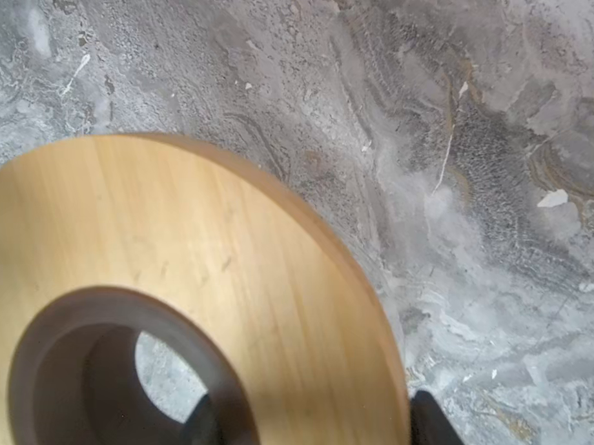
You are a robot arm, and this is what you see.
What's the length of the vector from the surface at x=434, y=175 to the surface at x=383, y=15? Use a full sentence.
The real-world distance between the surface at x=434, y=175 and the surface at x=383, y=15 is approximately 8.1 centimeters.
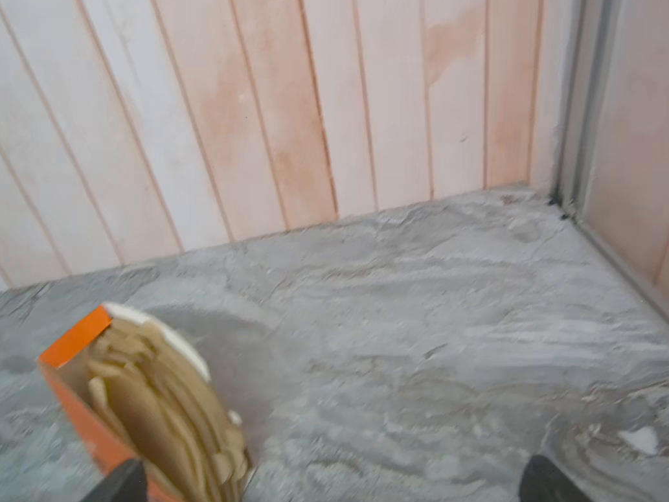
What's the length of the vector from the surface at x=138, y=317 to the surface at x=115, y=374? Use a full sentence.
The real-world distance between the surface at x=138, y=317 and the surface at x=115, y=374 is approximately 4.3 centimeters.
